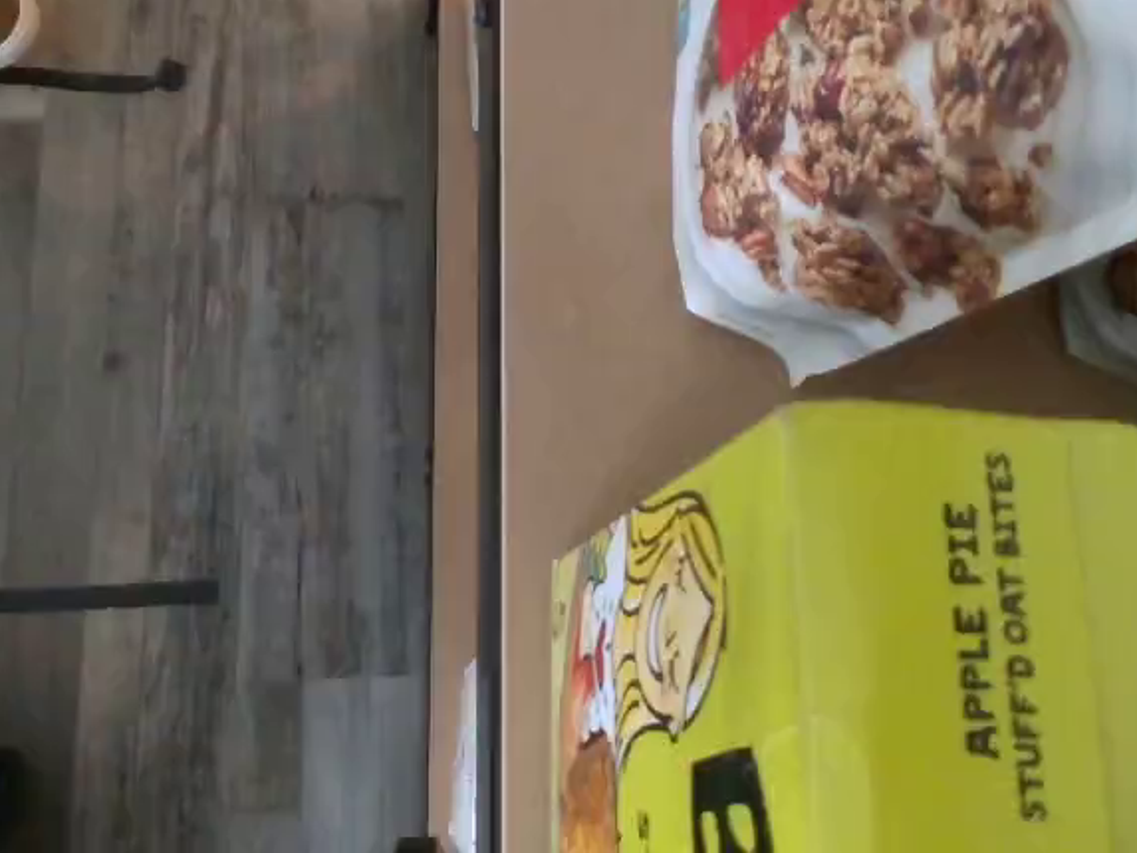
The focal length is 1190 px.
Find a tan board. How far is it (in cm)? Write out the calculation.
Location: (600, 298)
Endpoints: (505, 376), (1107, 375)
Apparent size = sqrt((1107 - 505)^2 + (376 - 375)^2) = 602 px
True size ≈ 15.8 cm
Distance from the camera = focal length * true size / apparent size = 1190 * 15.8 / 602 = 31.2 cm
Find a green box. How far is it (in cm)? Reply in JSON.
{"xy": [878, 635], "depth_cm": 13.6}
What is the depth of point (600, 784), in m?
0.213
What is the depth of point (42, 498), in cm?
97.9
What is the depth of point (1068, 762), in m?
0.134
